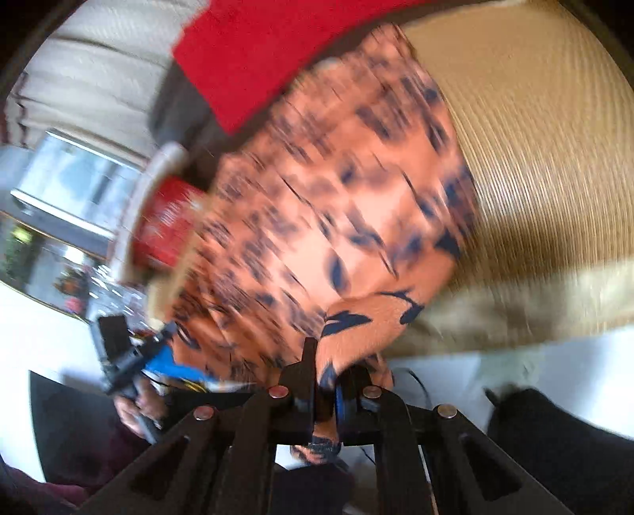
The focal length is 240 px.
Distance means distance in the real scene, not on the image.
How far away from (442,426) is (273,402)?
0.167 ft

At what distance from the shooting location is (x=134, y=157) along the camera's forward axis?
3.660ft

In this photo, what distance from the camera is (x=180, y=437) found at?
0.160 feet

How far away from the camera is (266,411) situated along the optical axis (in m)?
0.062

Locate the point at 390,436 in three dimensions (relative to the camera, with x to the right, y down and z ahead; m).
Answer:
(0.017, 0.040, 0.051)

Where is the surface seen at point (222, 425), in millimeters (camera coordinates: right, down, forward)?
(-30, 44, 59)

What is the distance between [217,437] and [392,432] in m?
0.049

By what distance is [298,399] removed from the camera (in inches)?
2.82

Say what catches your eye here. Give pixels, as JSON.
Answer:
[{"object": "mat", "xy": [535, 138]}]

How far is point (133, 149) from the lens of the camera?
1.080m

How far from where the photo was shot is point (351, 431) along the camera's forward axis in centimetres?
6.0

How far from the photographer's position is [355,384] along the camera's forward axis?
3.14 inches

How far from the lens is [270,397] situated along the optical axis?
69 mm
